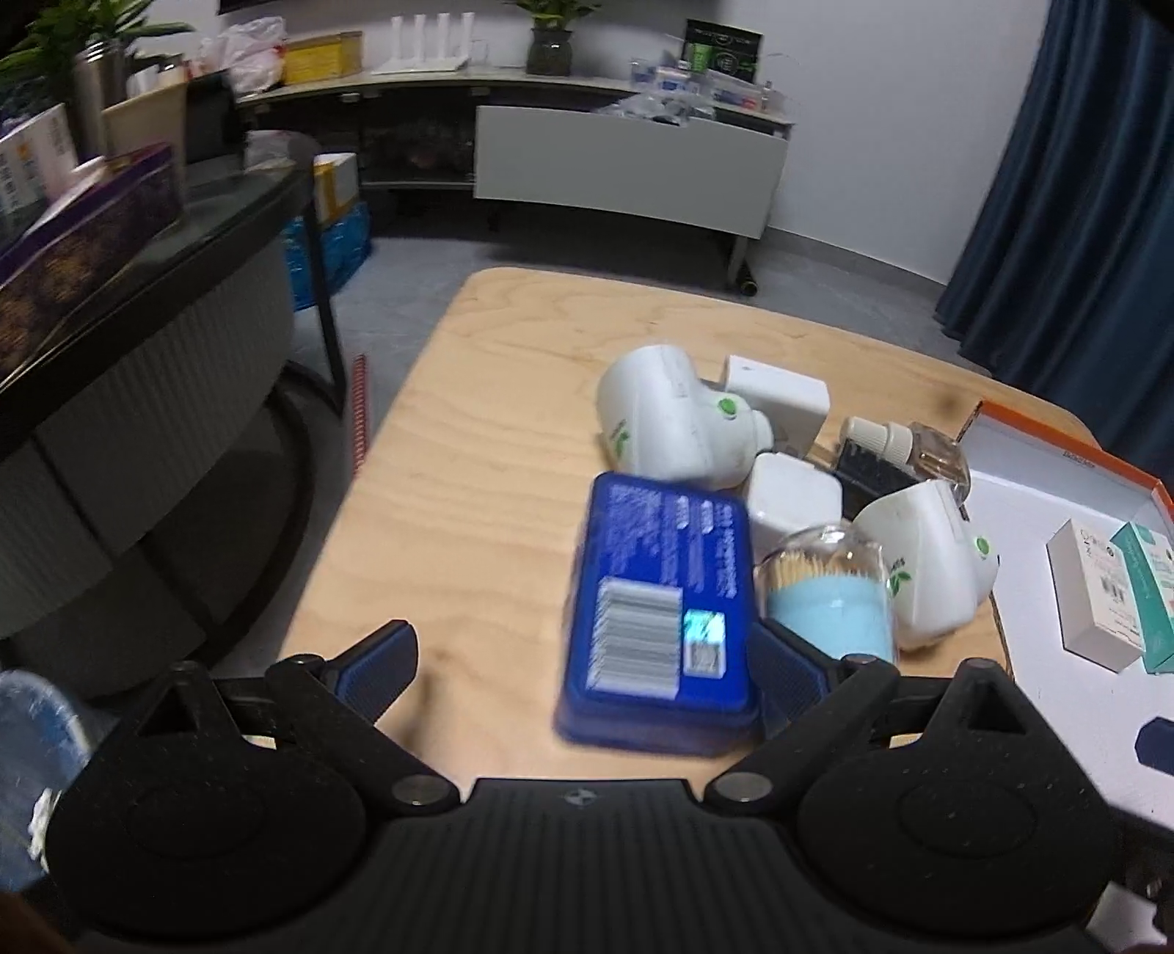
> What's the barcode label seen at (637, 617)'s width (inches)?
~0.9 in
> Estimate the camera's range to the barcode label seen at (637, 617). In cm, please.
~14.0 cm
